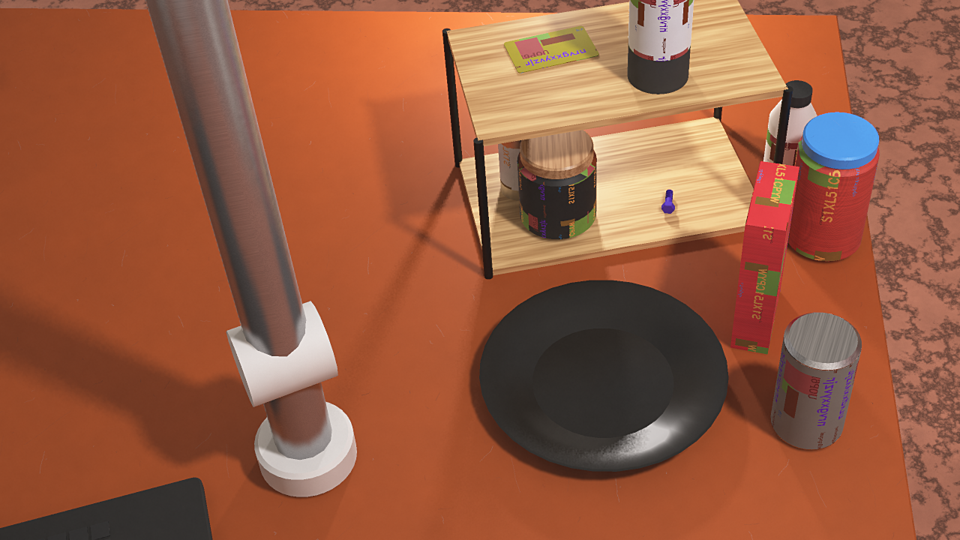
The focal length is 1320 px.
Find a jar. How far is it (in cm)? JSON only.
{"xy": [833, 185], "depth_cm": 128.5}
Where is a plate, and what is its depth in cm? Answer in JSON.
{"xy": [604, 376], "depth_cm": 127.3}
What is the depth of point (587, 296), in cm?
133.1
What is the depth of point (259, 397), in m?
1.09
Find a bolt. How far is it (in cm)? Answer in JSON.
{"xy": [668, 202], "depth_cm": 141.2}
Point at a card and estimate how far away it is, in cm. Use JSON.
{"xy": [550, 49], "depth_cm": 133.9}
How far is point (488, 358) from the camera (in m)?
1.28
